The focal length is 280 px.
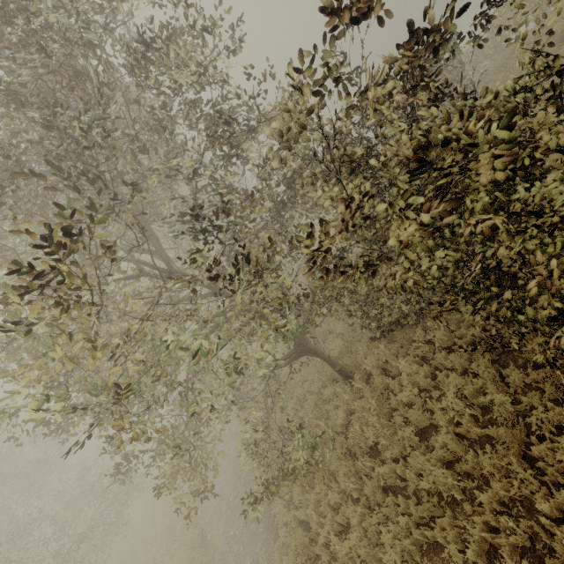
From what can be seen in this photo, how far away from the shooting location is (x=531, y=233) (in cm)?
238

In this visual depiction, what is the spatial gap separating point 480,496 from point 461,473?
0.55 meters

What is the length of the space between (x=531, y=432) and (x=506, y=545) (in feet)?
5.79

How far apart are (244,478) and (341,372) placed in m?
6.73

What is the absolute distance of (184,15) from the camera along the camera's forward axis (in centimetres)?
411

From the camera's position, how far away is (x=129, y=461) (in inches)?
255

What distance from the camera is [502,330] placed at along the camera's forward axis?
12.9 feet

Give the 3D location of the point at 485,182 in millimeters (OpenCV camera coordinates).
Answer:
(1443, -704, 2004)

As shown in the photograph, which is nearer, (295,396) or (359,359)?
(359,359)

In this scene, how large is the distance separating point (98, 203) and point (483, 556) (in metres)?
8.05

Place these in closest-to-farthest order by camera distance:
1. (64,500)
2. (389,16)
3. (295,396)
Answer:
(389,16), (295,396), (64,500)

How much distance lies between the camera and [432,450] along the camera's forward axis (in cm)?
598

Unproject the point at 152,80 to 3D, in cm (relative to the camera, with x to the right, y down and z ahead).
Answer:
(-202, -314, 439)

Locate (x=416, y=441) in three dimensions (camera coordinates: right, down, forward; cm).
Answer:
(293, 349, 614)

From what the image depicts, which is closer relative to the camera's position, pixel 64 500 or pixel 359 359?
pixel 359 359

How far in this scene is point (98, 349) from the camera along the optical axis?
116 inches

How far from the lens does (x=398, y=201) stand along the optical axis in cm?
240

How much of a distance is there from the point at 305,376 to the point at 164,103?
402 inches

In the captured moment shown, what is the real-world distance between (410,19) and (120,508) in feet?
68.8

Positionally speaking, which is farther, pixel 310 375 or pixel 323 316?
pixel 310 375

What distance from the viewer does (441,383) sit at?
662cm

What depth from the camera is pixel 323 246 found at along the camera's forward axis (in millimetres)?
2881

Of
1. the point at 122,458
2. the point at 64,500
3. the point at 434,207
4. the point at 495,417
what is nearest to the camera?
the point at 434,207
